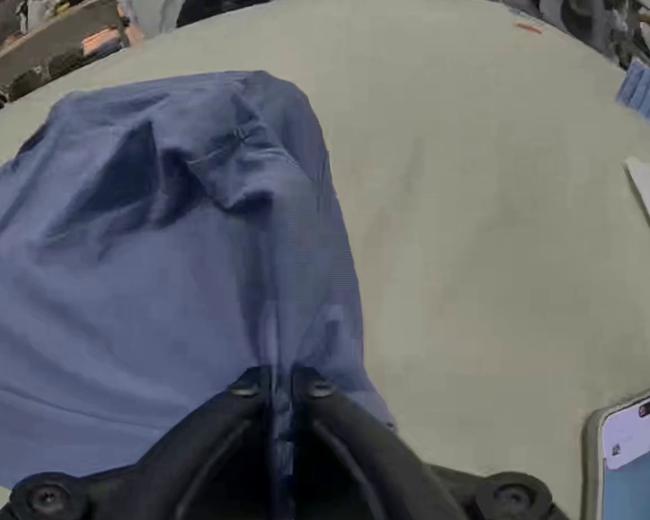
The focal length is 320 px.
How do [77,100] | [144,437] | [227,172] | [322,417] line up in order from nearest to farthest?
[322,417], [144,437], [227,172], [77,100]

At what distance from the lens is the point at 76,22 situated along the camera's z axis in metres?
0.598

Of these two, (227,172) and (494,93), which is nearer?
(227,172)

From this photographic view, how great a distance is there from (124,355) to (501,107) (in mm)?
296

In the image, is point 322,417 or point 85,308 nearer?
point 322,417

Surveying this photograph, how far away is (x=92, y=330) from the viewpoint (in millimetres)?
124

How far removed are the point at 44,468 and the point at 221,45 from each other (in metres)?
0.510

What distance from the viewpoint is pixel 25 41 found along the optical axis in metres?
0.527

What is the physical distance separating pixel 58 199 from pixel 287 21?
1.531 feet

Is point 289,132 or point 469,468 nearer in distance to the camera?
point 469,468

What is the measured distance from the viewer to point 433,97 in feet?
0.729

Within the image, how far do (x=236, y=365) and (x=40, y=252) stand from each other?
146 millimetres

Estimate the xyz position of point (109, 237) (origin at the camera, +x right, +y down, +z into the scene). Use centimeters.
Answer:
(-11.9, -1.1, 15.1)

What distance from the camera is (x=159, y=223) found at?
0.154m

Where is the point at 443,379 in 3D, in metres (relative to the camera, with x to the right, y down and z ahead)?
(0.044, 0.044, 0.108)

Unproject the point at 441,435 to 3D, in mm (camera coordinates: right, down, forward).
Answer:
(42, 60, 97)

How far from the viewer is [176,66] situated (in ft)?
1.130

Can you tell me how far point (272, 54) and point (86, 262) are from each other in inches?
12.07

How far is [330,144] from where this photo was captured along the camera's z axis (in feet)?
0.630

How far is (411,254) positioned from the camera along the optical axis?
14.0 centimetres

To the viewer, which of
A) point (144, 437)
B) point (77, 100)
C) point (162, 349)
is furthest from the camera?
point (77, 100)

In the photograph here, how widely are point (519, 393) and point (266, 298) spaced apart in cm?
10.5

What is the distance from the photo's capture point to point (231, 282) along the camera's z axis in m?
0.133
